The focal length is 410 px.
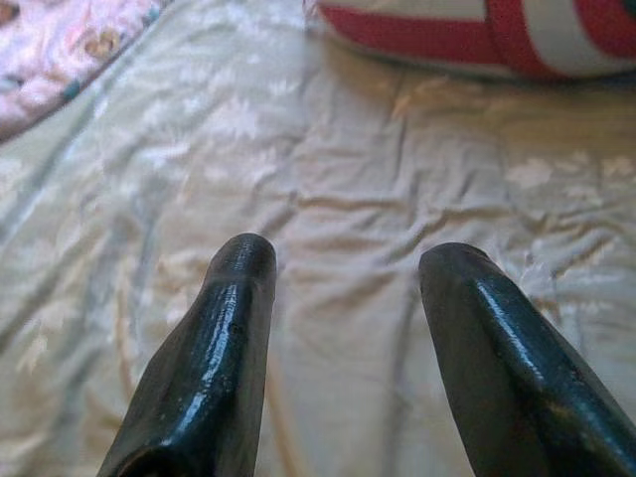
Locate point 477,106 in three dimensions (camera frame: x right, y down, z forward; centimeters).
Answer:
(24.5, -20.4, 60.8)

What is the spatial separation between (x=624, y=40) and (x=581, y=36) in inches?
2.33

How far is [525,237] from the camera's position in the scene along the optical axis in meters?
0.454

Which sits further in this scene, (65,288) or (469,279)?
(65,288)

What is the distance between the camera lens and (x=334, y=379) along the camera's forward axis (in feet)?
1.096

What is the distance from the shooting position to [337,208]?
0.463 metres

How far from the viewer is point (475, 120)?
58.9 cm

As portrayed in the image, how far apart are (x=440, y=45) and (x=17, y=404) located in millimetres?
651

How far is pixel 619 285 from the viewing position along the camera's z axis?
0.417 m

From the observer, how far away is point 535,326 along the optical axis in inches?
2.56

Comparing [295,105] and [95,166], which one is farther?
[295,105]

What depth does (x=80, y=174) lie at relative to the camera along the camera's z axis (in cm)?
46.5

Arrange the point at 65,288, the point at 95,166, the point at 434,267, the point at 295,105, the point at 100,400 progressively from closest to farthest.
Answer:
the point at 434,267, the point at 100,400, the point at 65,288, the point at 95,166, the point at 295,105

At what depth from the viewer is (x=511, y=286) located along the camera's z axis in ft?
0.244

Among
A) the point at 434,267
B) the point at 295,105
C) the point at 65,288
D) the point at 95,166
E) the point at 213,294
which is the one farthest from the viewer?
the point at 295,105

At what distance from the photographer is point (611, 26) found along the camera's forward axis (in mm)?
526

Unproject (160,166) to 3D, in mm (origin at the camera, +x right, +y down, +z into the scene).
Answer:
(-190, -89, 484)

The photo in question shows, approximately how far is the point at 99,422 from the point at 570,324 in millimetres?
422

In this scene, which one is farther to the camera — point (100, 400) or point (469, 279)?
point (100, 400)

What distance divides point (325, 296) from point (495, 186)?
0.278 m

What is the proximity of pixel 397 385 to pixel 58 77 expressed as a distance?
591mm

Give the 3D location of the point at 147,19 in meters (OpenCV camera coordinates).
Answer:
(-0.298, -0.388, 0.699)

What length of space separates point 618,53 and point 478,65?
184 millimetres
